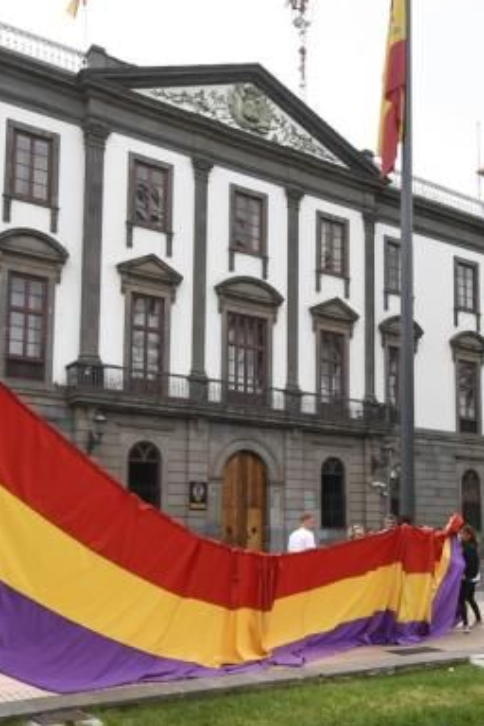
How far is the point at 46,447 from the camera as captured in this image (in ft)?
22.1

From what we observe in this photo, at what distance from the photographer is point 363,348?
34.1 meters

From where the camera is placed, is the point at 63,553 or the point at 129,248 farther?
the point at 129,248

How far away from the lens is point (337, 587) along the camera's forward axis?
10.3m

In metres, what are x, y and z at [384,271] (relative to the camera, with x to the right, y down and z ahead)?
(6.05, -3.85, 35.88)

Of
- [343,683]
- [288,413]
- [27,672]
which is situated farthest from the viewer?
[288,413]

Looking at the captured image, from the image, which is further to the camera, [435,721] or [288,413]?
[288,413]

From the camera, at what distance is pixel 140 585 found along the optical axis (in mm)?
7443

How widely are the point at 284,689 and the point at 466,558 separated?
236 inches

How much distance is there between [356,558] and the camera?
35.0 feet

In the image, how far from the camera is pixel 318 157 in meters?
34.4

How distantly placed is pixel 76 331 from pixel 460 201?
22.3m

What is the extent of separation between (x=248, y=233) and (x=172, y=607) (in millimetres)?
25271

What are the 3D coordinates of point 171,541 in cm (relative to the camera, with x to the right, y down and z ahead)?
(-69, 174, 783)

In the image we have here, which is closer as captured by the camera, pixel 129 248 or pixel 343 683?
pixel 343 683

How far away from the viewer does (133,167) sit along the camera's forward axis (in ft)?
95.6

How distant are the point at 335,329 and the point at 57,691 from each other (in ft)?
90.8

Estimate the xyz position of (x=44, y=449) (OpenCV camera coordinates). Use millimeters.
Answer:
(-1655, 720, 6729)

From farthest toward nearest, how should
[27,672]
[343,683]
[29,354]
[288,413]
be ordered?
[288,413], [29,354], [343,683], [27,672]

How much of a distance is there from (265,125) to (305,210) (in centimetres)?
365

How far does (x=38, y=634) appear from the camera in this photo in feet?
21.2

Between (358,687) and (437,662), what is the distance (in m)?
1.91

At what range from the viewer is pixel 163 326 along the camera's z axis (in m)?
28.6
